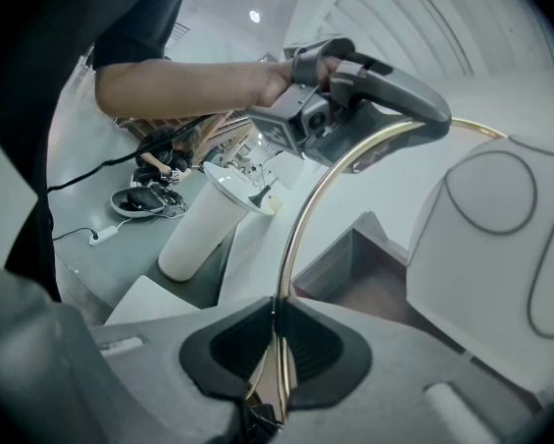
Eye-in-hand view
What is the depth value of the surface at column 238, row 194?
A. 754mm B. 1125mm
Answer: A
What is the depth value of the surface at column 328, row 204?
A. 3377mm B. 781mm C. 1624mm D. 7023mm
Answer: B
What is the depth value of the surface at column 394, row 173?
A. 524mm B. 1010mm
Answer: A
